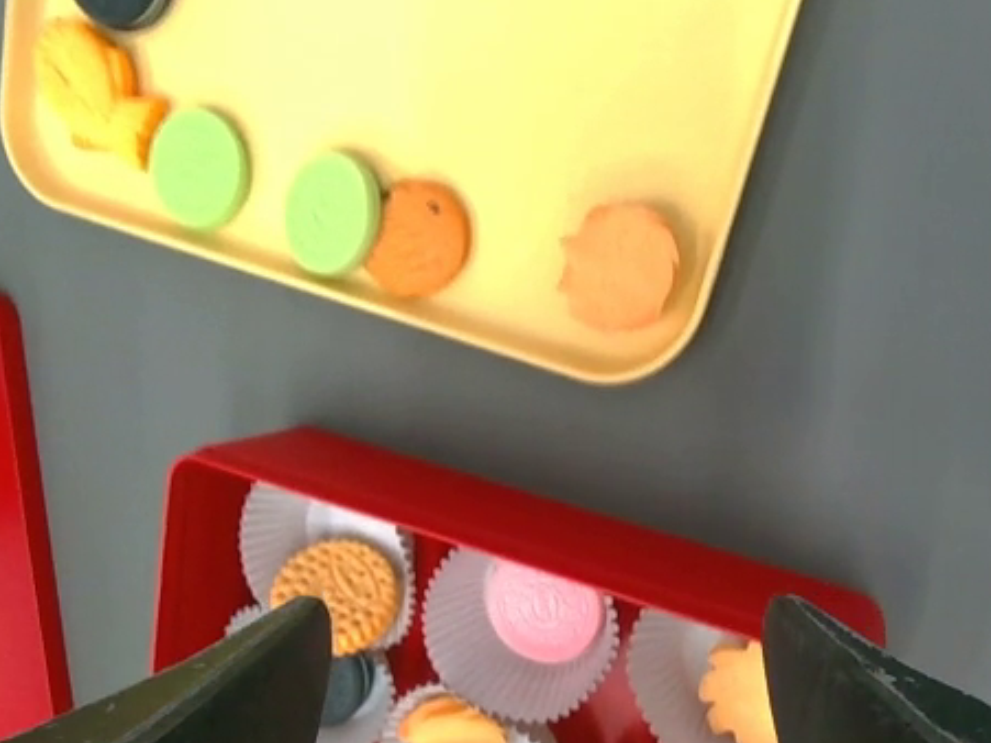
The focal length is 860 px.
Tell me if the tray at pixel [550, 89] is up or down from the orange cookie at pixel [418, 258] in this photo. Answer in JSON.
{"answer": "up"}
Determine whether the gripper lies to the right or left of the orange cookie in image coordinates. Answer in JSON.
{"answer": "right"}
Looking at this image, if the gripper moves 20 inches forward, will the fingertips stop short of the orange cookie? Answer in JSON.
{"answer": false}
